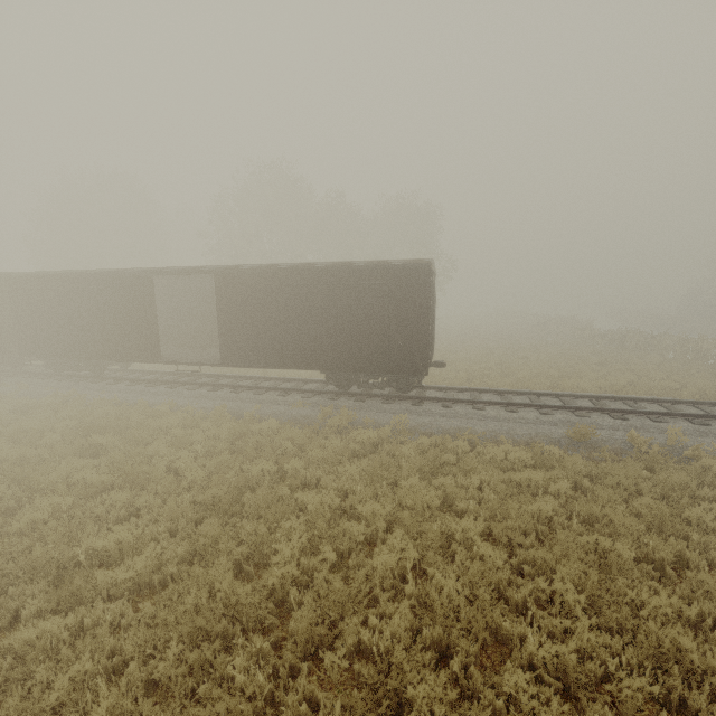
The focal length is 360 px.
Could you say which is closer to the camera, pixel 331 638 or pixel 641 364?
pixel 331 638

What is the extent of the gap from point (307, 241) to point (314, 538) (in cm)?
3201

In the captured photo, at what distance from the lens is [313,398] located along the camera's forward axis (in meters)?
13.5

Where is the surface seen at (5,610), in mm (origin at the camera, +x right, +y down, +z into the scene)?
(-4922, 3518, 4992)

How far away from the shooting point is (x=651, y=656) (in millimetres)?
4133

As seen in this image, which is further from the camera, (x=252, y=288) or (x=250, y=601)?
(x=252, y=288)

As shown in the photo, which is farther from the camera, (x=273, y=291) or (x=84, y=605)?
(x=273, y=291)

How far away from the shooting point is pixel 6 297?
55.1 feet

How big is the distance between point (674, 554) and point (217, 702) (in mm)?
7081

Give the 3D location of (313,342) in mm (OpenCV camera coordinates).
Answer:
(-1583, -541, 12820)

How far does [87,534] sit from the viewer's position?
6.46 metres

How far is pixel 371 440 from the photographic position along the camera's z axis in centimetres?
1020

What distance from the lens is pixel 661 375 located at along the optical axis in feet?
57.7

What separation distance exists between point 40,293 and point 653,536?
2185 cm

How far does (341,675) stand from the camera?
14.3 ft

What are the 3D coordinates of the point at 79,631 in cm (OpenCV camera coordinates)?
(-372, 366, 479)

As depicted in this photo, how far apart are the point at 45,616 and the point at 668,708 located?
25.0ft

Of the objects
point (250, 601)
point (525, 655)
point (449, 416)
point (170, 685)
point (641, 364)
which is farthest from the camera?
point (641, 364)

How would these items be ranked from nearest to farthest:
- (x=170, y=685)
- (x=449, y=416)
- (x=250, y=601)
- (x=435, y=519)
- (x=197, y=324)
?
(x=170, y=685)
(x=250, y=601)
(x=435, y=519)
(x=449, y=416)
(x=197, y=324)

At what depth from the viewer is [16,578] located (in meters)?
5.58

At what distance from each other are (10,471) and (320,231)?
28338mm

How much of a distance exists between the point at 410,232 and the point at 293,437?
95.4 ft
